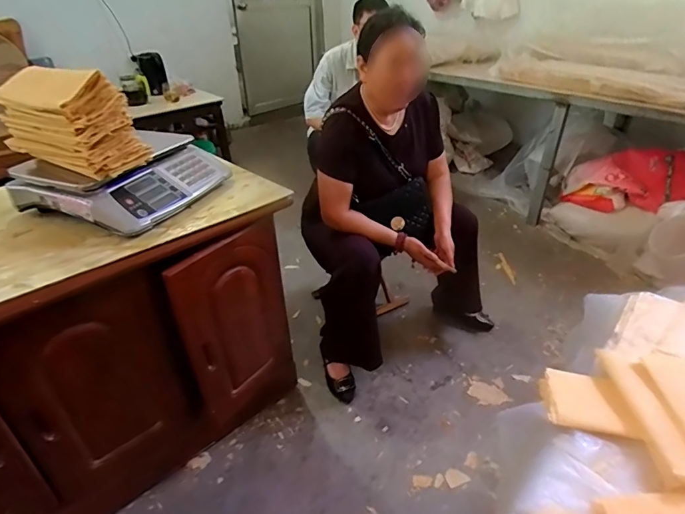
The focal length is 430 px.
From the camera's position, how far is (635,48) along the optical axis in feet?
6.528

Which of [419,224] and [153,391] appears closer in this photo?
[153,391]

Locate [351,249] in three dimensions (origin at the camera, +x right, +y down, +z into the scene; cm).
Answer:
(2.7, -2.2, 125.9)

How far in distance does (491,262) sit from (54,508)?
172.7 cm

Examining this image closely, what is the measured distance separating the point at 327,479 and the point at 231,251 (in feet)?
2.161

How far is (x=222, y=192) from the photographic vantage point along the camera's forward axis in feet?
3.501

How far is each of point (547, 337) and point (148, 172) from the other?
4.561ft

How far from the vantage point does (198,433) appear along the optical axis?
3.801 ft

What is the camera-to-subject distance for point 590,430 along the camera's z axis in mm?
689

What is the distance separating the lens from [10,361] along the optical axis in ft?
2.617

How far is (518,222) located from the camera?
7.544 ft

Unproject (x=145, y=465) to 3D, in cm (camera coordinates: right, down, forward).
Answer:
(-48.6, 51.6, 110.3)

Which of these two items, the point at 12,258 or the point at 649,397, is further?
the point at 12,258

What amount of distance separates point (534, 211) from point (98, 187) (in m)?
1.995

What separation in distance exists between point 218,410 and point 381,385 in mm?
532

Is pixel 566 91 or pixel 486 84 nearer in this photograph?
pixel 566 91

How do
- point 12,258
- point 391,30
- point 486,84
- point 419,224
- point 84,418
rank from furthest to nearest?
point 486,84, point 419,224, point 391,30, point 84,418, point 12,258

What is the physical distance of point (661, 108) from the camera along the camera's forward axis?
1640 millimetres

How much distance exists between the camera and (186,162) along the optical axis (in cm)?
103.6

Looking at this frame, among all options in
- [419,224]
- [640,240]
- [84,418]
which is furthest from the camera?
[640,240]

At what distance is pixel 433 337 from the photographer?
159.1 cm

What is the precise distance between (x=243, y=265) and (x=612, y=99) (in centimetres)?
171.0

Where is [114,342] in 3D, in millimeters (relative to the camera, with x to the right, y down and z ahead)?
(-478, 180, 940)
